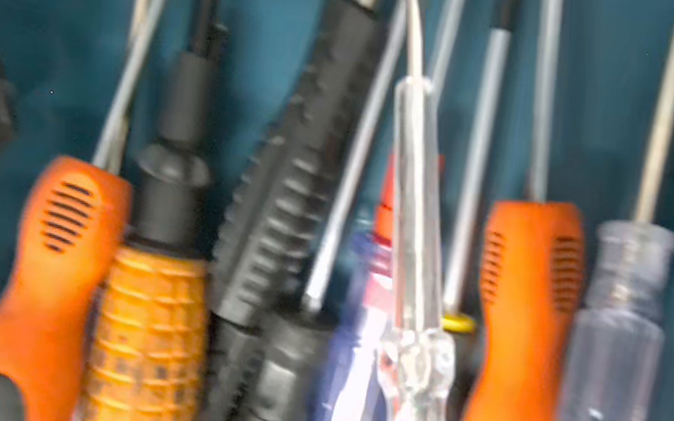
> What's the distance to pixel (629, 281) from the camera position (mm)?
I'd estimate 107 mm.
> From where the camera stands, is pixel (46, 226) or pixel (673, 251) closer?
Pixel (673, 251) is nearer the lens.
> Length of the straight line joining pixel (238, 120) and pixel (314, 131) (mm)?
Estimated: 42 mm.
